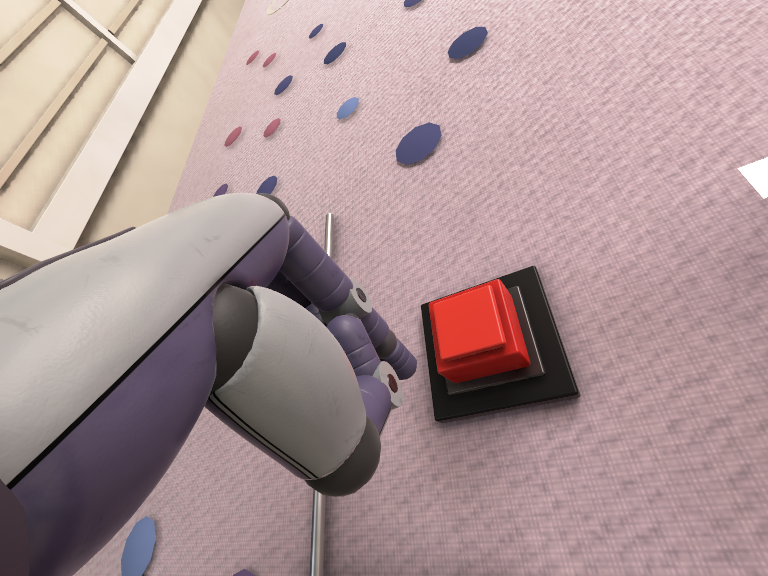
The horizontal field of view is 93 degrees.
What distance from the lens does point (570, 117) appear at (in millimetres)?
335

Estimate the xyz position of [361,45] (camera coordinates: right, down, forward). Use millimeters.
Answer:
(-41, -437, 659)

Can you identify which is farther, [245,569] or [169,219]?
[245,569]

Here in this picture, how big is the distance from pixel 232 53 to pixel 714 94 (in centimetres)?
132.9

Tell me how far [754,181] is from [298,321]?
0.306m

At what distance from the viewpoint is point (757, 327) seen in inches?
7.97

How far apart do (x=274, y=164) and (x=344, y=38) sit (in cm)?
30.7

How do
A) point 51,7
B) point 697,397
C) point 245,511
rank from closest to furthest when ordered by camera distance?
1. point 697,397
2. point 245,511
3. point 51,7

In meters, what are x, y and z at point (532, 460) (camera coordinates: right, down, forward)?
(0.095, 0.110, 0.233)

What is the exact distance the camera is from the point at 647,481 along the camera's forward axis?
7.85 inches

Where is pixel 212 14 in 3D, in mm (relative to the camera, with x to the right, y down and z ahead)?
(-832, -1327, 1775)

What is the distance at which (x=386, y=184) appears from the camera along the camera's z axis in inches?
17.37

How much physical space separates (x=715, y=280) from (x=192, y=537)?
0.487 meters

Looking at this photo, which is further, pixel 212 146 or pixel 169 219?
pixel 212 146

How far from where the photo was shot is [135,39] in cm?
132.0

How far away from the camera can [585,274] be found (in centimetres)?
26.6

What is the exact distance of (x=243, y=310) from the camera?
0.080 m

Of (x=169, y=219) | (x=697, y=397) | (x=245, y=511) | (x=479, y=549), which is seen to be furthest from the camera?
(x=245, y=511)

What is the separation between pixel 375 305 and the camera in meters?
0.365

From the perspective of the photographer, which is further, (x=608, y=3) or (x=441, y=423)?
(x=608, y=3)

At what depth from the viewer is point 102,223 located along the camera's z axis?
3.306ft

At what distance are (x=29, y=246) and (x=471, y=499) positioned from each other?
40.99 inches

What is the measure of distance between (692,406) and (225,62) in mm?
1440
